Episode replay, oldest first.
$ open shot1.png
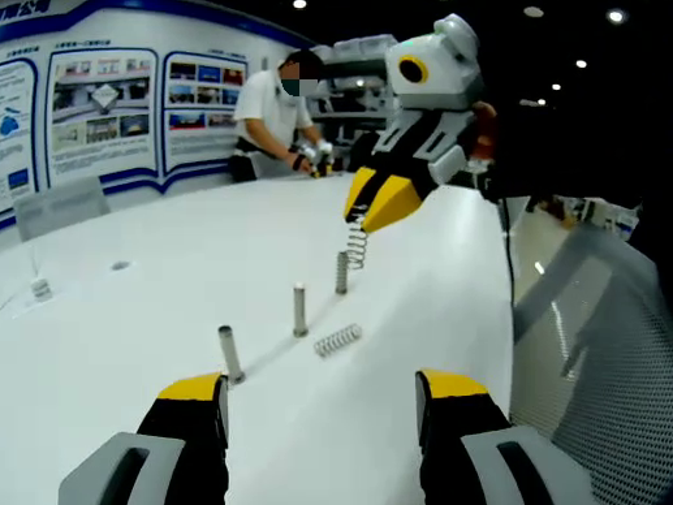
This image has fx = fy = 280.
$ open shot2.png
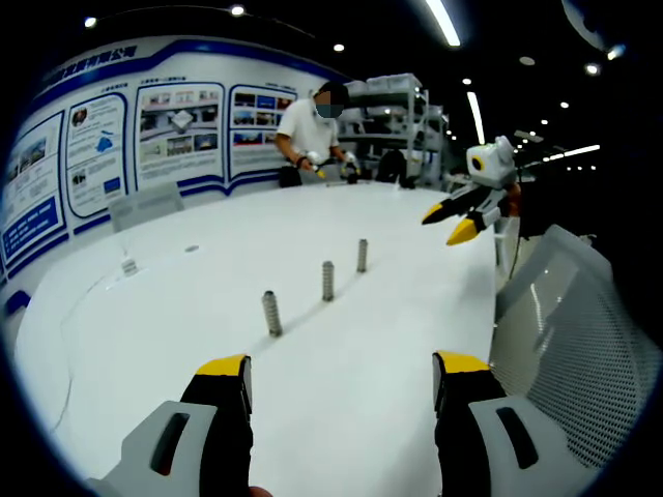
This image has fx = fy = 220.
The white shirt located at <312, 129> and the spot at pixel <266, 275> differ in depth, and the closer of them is the spot at pixel <266, 275>.
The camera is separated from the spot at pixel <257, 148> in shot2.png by 7.2 feet.
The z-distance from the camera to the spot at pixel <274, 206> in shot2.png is 2.7 feet.
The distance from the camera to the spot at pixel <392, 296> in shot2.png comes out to 1.0 feet.
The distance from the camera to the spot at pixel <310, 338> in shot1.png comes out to 0.9 feet.
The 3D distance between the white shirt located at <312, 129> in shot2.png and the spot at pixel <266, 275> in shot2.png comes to 4.5 feet.
